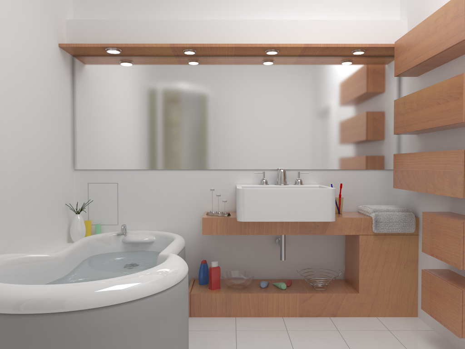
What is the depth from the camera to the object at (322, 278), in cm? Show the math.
Edge pixels: (297, 271), (341, 271)
Actual span across the view ~ 32.6 cm
Apparent span = 341 - 297 = 44 px
Focal length ~ 400 px
Depth = focal length * actual span / apparent span = 400 * 32.6 / 44 = 296.4 cm
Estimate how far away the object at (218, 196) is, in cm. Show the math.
Edge pixels: (213, 188), (213, 215)
Actual span across the view ~ 19.9 cm
Apparent span = 215 - 188 = 27 px
Depth = focal length * actual span / apparent span = 400 * 19.9 / 27 = 294.8 cm
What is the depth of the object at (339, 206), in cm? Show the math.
Edge pixels: (339, 197), (340, 213)
Actual span across the view ~ 12.4 cm
Apparent span = sqrt((340 - 339)**2 + (213 - 197)**2) = 16 px
Depth = focal length * actual span / apparent span = 400 * 12.4 / 16 = 310.0 cm
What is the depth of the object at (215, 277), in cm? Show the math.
Edge pixels: (214, 261), (214, 289)
Actual span across the view ~ 20.8 cm
Apparent span = 289 - 261 = 28 px
Depth = focal length * actual span / apparent span = 400 * 20.8 / 28 = 297.1 cm
